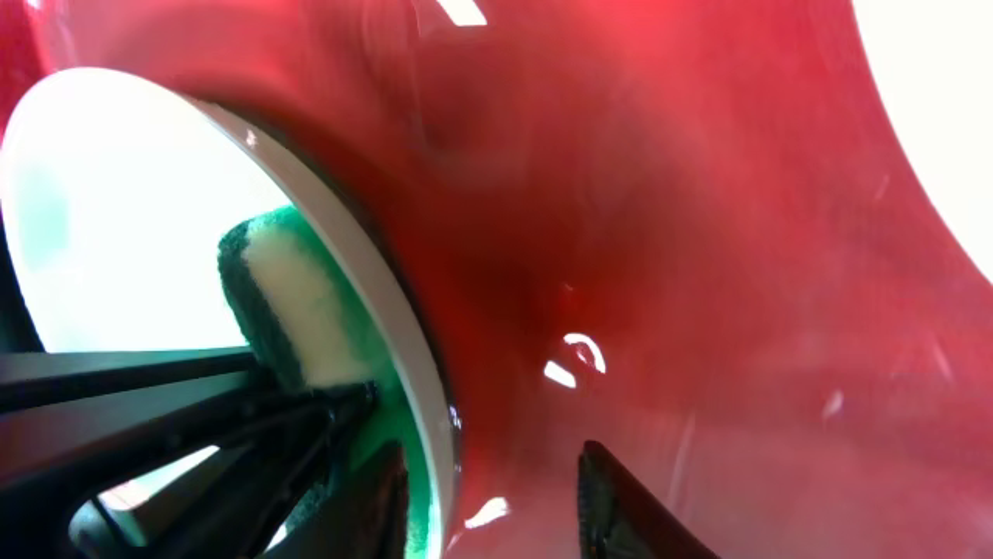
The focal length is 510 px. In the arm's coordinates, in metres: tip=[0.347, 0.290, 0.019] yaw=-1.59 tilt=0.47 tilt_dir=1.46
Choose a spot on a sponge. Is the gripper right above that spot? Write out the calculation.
Sponge: at (301, 315)
Spot straight below the gripper: (541, 391)
Gap right in the image ≈ -0.048 m
Gap up in the image ≈ 0.018 m
Image right, in the arm's axes = (cos(yaw), sin(yaw)) = (cos(-1.59), sin(-1.59)) = (-0.019, -1.000)
Image up, in the arm's axes = (-sin(yaw), cos(yaw)) = (1.000, -0.019)
Move = gap right × image right + gap up × image up = -0.048 × (-0.019, -1.000) + 0.018 × (1.000, -0.019) = (0.019, 0.048) m
New position = tip + move = (0.347, 0.290) + (0.019, 0.048) = (0.366, 0.338) m
Length of the move = √(0.019² + 0.048²) = 0.052 m
Lined up (within 0.02 m)? 0.052 ≥ 0.02, so no
